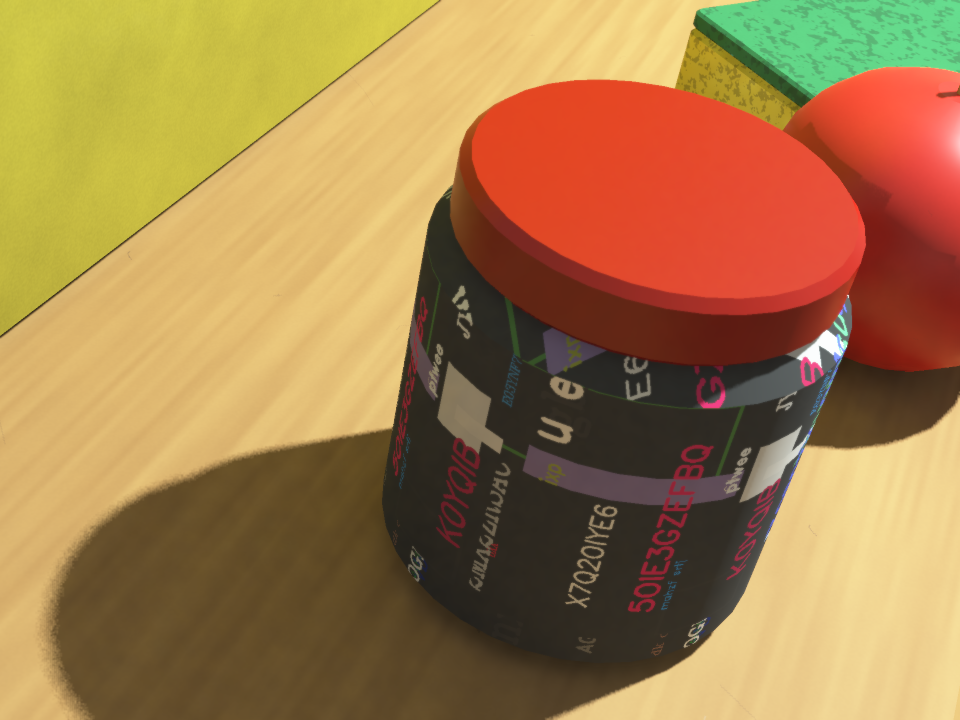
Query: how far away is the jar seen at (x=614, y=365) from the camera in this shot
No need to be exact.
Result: approx. 25 cm
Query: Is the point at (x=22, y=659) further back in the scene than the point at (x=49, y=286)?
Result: no
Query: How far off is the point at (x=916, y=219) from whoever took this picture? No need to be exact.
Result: approx. 35 cm
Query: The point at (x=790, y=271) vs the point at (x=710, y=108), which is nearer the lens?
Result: the point at (x=790, y=271)
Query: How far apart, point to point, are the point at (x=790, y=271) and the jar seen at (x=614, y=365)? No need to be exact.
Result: approx. 4 cm
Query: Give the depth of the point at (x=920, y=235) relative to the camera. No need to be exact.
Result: approx. 35 cm
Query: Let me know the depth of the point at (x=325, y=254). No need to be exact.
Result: approx. 40 cm
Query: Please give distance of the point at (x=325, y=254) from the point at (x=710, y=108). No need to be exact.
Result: approx. 14 cm
